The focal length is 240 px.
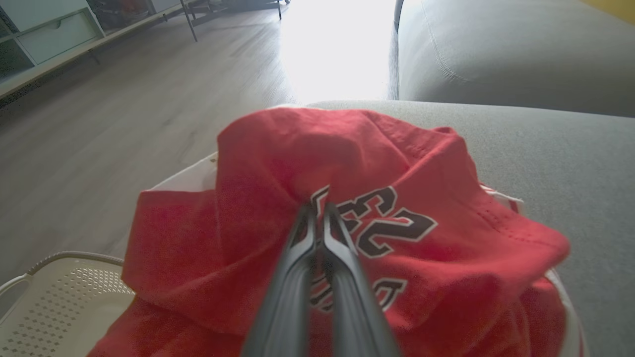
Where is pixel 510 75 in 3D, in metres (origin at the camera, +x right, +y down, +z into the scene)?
(0.348, -0.170, 0.418)

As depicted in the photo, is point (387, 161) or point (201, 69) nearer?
point (387, 161)

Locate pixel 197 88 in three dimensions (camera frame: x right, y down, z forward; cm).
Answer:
(-57.3, -40.2, 116.8)

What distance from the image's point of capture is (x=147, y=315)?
11.2 centimetres

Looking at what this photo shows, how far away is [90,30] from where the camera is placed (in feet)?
4.280

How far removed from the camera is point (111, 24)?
1.464 m

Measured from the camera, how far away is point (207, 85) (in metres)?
1.182

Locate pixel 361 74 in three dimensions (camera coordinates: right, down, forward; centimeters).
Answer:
(21.7, -45.6, 114.4)

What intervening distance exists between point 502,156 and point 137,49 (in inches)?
85.06

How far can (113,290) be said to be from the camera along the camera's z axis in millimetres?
483

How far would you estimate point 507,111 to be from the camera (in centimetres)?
26.6

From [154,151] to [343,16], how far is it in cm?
160.6

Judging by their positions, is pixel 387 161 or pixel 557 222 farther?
pixel 557 222

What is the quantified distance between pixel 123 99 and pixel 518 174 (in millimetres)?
1504

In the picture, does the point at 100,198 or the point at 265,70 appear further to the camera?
the point at 265,70

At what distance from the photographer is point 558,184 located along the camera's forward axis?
0.185 meters

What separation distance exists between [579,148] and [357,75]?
102.3 centimetres

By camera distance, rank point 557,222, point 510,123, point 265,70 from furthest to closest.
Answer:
point 265,70 → point 510,123 → point 557,222

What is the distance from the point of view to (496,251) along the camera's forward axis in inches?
4.02

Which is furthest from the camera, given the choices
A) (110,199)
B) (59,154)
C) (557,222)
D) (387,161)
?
(59,154)

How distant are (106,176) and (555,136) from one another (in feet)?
3.592

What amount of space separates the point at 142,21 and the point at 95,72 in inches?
19.10

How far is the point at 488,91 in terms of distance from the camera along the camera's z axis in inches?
16.83
